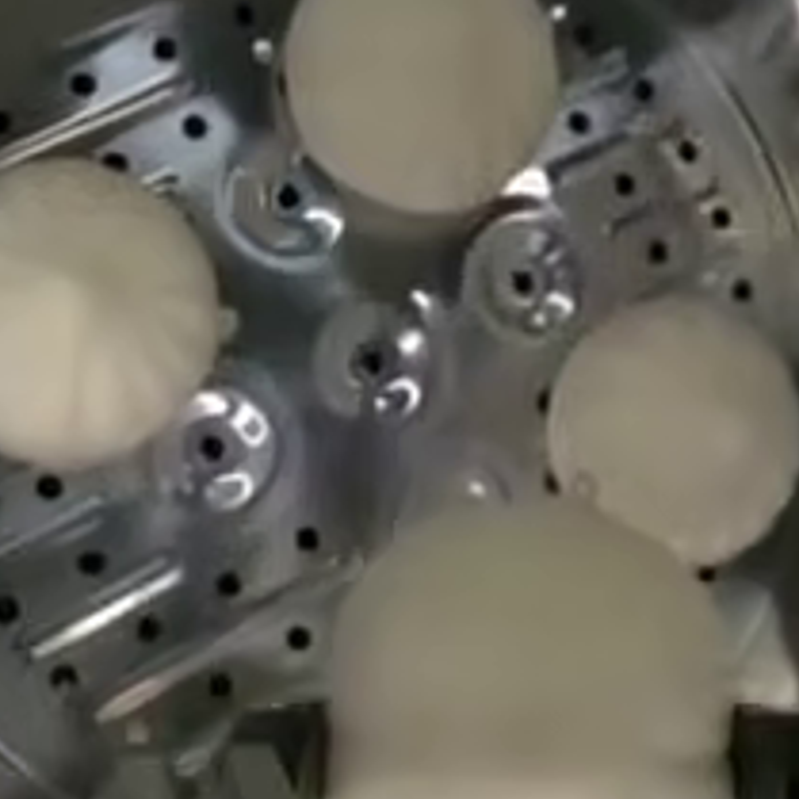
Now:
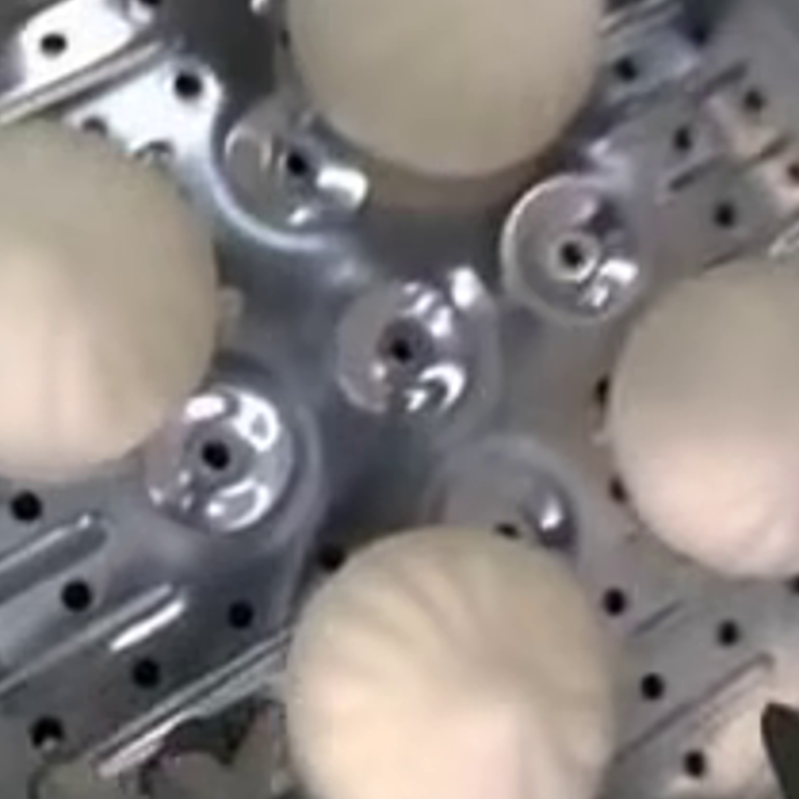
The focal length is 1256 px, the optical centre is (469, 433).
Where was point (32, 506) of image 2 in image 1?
[54, 487]
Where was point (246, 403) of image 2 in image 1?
[241, 405]
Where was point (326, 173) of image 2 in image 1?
[313, 208]
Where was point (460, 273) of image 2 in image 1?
[426, 296]
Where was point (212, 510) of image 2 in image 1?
[208, 495]
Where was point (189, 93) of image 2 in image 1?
[196, 133]
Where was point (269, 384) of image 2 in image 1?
[260, 388]
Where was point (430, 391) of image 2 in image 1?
[395, 400]
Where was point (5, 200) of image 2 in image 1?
[46, 237]
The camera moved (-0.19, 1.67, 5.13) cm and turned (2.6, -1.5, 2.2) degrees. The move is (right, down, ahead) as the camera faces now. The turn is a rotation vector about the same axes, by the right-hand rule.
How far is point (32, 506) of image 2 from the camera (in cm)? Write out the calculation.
Same point in image 1: (54, 487)
Lens distortion: small
Without the rotation = (54, 487) rotated by (-2.6, 1.5, -2.2) degrees = (92, 559)
Shift in x = 92 − 32 = 60 px
Pixels from centre = 92 − 469 = -377 px
Depth = (focal length × move right − pixels from centre × move ahead) / shift = (1256 × (-0.19) − (-377) × 5.13) / 60 = (-238.64 − (-1934.01)) / 60 = 1695.37 / 60 = 28.3 cm
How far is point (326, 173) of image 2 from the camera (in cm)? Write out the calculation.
Same point in image 1: (313, 208)
Lens distortion: small
Without the rotation = (313, 208) rotated by (-2.6, 1.5, -2.2) degrees = (340, 272)
Shift in y = 272 − 173 = 99 px
Pixels from centre = 272 − 433 = -161 px
Depth = (focal length × move down − pixels from centre × move ahead) / shift = (1256 × 1.67 − (-161) × 5.13) / 99 = (2097.52 − (-825.93)) / 99 = 2923.45 / 99 = 29.5 cm
